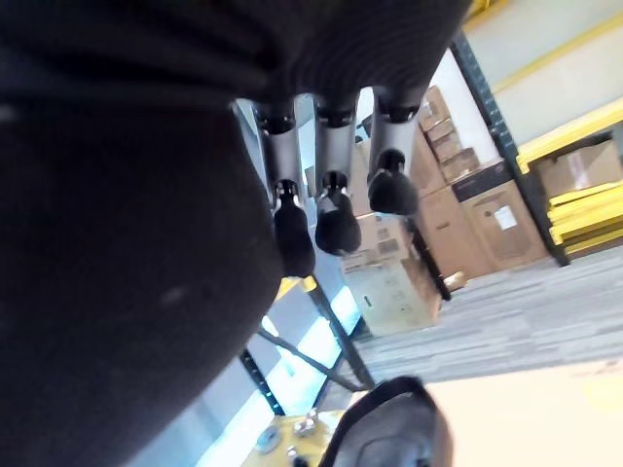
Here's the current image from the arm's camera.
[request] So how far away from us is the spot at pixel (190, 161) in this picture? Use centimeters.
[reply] That's 6.2 cm.
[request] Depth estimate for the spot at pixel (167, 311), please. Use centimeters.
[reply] Close to 6.5 cm.
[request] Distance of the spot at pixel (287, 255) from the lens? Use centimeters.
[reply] The depth is 10.8 cm.
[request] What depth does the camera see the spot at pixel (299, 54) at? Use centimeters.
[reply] I'd say 6.7 cm.
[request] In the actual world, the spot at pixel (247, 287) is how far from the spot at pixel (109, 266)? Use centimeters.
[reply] Best guess: 3.0 cm.
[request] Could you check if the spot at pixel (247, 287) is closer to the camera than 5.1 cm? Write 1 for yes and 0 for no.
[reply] 0
